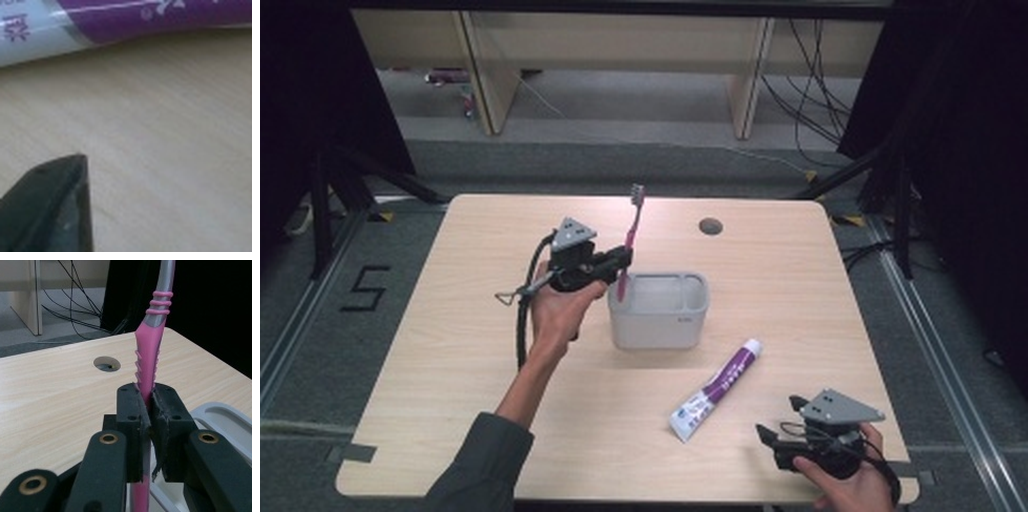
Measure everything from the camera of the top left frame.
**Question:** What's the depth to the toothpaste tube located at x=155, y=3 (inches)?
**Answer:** I'd estimate 6.2 in.

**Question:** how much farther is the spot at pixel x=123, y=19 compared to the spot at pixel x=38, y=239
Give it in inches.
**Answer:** by 3.4 in

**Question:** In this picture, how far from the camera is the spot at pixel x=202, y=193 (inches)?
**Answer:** About 5.7 in from the camera.

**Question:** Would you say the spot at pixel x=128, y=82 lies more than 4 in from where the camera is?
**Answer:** yes

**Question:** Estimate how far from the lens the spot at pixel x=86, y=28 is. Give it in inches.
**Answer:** Roughly 6.4 in from the viewpoint.

